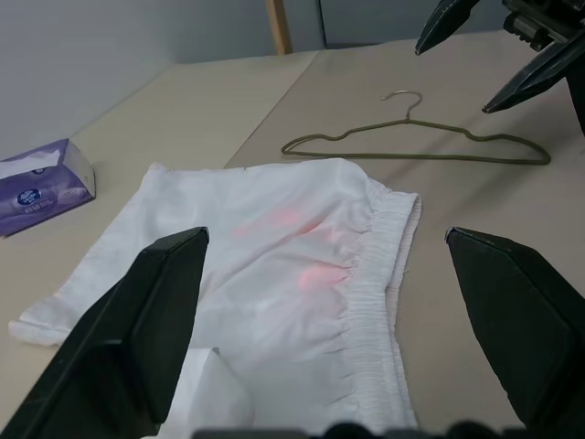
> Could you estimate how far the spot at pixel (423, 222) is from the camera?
around 30.9 cm
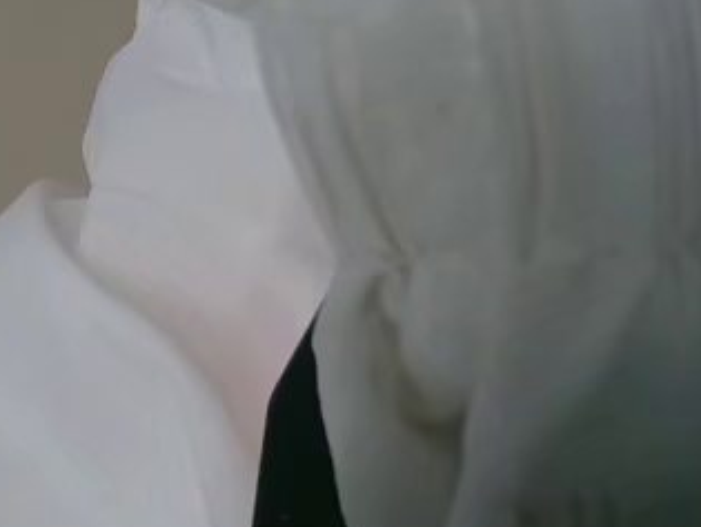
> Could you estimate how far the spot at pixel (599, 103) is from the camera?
around 6.7 cm
